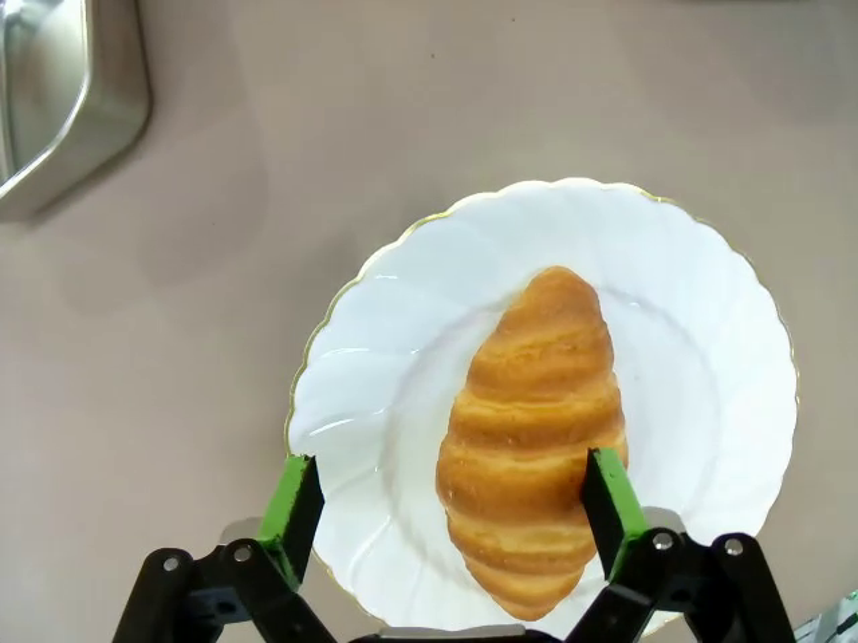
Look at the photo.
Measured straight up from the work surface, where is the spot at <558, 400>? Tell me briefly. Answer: Its height is 3.7 centimeters.
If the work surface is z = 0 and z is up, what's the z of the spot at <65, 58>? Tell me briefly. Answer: Its height is 5.5 centimeters.
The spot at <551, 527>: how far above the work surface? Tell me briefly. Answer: It's 5.0 centimeters up.
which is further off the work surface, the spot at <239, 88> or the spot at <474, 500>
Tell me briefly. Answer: The spot at <474, 500> is higher.
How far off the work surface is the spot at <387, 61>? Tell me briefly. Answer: It's 0.0 centimeters up.
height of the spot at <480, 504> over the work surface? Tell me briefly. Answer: Its height is 4.4 centimeters.
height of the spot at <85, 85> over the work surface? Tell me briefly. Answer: It's 5.4 centimeters up.
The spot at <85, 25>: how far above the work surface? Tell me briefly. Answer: Its height is 5.4 centimeters.
